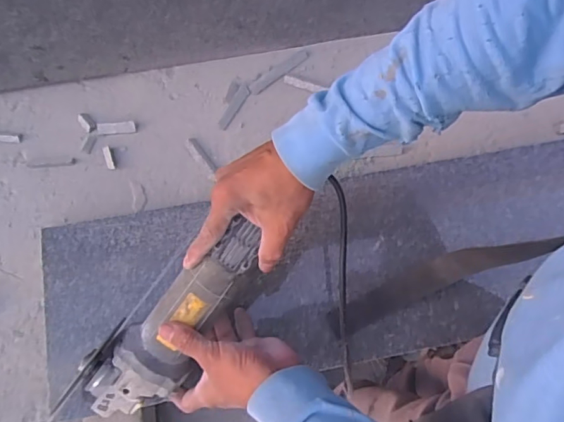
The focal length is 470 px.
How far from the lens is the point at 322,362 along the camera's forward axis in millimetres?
522

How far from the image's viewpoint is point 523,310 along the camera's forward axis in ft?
0.885

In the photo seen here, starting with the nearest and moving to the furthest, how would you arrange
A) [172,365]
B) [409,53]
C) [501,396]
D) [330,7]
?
1. [501,396]
2. [409,53]
3. [172,365]
4. [330,7]

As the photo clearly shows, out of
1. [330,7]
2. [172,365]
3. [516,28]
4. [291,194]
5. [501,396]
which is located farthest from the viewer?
[330,7]

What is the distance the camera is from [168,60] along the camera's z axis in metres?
0.642

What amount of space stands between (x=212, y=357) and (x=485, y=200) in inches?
15.23

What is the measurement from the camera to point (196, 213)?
56.8 cm

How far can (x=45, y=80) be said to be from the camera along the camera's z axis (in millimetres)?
633

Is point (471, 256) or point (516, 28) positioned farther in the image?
point (471, 256)

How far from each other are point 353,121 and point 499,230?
1.000 feet

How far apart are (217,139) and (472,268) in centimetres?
35.4

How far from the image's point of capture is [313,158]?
1.273 ft

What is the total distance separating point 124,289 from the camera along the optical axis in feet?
1.782

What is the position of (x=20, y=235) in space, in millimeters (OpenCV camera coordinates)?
(-329, 31, 586)

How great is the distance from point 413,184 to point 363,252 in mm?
112

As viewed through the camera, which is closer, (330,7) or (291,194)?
(291,194)

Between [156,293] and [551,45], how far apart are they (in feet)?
1.481

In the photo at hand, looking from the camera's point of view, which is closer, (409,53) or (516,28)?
(516,28)

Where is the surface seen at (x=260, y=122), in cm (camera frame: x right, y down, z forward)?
(-3.0, -12.0, 63.3)

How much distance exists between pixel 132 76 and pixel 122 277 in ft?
0.947

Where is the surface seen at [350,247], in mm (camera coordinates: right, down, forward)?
(82, 44, 556)

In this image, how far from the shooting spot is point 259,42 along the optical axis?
0.644 m

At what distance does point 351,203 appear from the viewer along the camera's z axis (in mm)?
572
